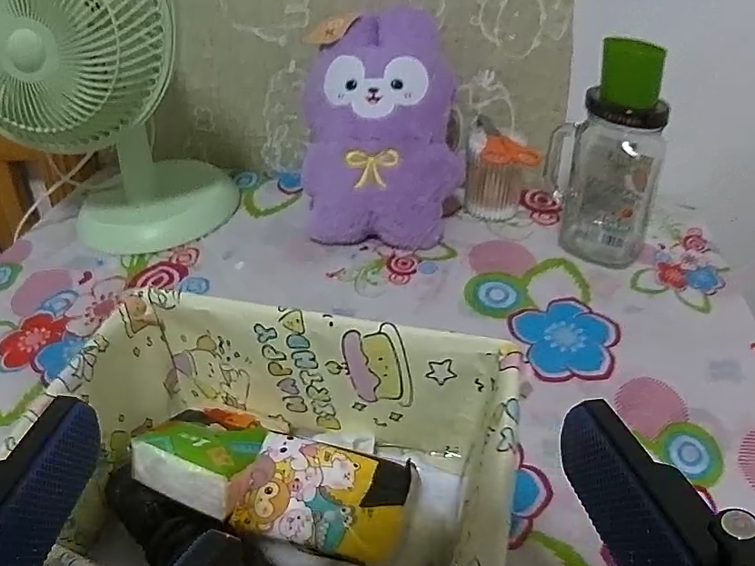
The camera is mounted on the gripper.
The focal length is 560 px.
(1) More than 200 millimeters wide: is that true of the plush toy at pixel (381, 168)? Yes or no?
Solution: No
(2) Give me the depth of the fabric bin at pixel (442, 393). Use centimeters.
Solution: The fabric bin at pixel (442, 393) lies at roughly 25.1 centimeters from the camera.
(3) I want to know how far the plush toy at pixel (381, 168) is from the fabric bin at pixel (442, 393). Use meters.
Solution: In the real scene, the plush toy at pixel (381, 168) and the fabric bin at pixel (442, 393) are separated by 0.242 meters, point to point.
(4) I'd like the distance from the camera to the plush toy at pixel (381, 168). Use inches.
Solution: From the lens, the plush toy at pixel (381, 168) is about 17.9 inches away.
